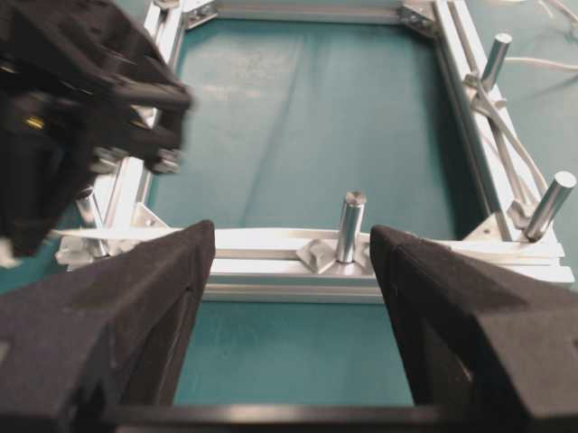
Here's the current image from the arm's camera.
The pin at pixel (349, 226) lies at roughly 0.33 m from the camera.
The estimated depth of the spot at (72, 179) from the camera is 0.24 m.
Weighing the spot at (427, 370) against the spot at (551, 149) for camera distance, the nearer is the spot at (427, 370).
